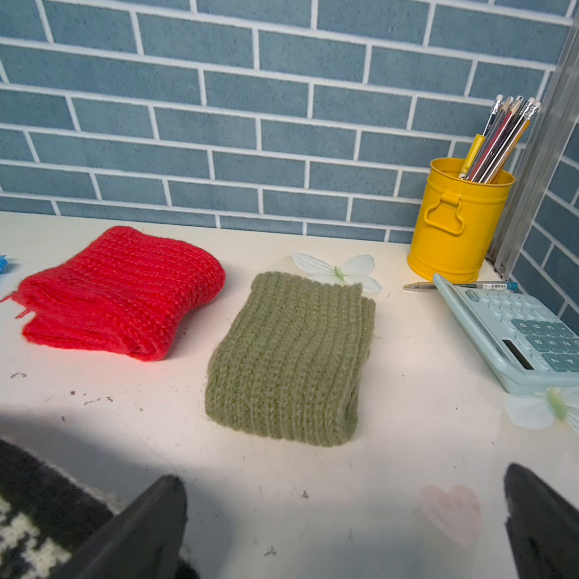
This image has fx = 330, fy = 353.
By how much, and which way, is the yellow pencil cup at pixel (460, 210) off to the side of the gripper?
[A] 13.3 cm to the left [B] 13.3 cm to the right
B
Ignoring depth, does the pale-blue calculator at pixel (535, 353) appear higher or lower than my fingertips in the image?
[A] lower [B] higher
B
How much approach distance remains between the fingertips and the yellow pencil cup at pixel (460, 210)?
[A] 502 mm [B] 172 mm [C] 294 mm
C
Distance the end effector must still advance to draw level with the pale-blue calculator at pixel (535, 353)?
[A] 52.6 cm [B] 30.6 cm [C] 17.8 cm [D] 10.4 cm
C
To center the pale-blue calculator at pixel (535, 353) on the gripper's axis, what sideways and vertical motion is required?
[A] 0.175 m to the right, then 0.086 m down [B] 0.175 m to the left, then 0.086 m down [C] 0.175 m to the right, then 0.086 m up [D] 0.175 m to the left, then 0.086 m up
A
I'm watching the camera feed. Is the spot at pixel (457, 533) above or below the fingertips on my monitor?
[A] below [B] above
A
